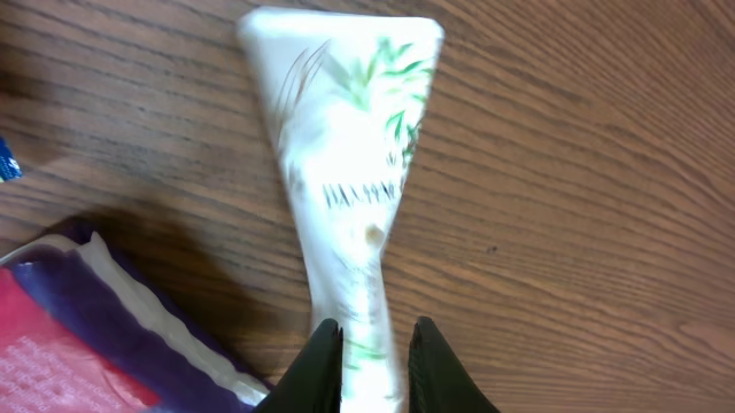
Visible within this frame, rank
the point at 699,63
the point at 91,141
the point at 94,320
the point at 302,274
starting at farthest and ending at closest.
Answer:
the point at 699,63 → the point at 302,274 → the point at 91,141 → the point at 94,320

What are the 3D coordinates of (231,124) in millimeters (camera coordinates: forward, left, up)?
(163, 60, 36)

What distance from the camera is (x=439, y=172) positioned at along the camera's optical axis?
20.6cm

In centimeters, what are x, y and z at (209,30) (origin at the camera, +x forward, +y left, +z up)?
(14.9, 6.4, 7.1)

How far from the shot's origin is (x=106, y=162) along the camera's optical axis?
150 millimetres

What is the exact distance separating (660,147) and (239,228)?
28.8cm

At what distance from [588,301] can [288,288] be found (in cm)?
23.4

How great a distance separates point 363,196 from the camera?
0.160 m

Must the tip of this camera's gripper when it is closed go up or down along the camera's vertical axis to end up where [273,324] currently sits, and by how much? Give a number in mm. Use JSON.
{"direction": "down", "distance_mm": 29}

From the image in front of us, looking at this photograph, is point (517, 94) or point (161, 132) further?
point (517, 94)

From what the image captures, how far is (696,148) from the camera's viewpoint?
278 millimetres

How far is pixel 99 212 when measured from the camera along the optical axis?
0.155 meters

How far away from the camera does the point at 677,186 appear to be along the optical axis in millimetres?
283

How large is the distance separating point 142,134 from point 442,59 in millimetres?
142

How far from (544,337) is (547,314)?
0.84 inches

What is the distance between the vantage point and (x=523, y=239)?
24.4 cm

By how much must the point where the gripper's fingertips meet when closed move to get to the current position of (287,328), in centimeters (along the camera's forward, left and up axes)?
(10.8, 4.3, -3.2)

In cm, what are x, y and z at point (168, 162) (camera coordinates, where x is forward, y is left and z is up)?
(15.8, 8.6, 1.9)

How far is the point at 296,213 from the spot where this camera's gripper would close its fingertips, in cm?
8.3

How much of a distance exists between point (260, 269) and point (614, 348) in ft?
1.030

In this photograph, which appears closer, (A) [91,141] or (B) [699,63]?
(A) [91,141]

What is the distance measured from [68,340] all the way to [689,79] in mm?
366

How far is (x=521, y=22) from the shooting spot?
19.6cm

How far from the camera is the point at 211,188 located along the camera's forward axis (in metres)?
0.168

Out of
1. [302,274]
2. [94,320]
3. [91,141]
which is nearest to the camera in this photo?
[94,320]

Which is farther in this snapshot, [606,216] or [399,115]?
[606,216]

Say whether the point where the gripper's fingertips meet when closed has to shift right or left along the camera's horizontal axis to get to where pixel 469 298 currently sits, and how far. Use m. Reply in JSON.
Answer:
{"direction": "right", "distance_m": 0.066}
